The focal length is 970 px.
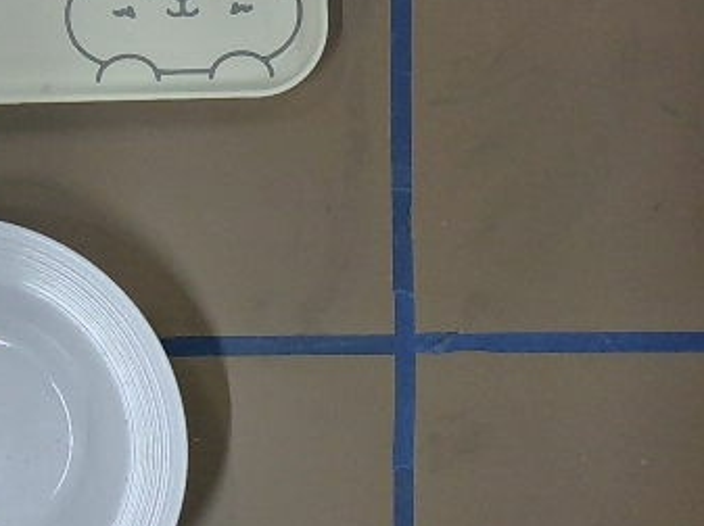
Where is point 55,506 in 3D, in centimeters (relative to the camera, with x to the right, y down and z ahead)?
(-14.8, 12.1, 47.9)

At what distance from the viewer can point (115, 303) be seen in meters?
0.450

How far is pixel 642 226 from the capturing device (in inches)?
18.95

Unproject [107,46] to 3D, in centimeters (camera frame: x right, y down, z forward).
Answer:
(-12.0, -10.6, 47.2)

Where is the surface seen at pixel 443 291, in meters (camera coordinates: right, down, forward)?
(0.045, 0.014, 0.482)

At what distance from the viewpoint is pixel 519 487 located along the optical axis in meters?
0.487

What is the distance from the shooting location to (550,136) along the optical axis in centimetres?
47.9

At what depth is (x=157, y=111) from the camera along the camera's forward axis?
18.71 inches

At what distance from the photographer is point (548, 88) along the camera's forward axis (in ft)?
1.566

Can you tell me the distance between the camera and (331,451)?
1.593 feet

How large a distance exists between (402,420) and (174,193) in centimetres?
16.0

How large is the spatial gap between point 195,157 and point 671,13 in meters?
0.242

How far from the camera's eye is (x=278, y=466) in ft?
1.594

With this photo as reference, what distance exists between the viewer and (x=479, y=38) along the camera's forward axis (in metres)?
0.476

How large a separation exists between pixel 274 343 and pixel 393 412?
0.068 meters

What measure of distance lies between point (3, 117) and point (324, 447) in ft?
0.753

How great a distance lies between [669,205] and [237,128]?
21.5cm

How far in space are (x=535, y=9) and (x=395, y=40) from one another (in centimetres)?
6.9
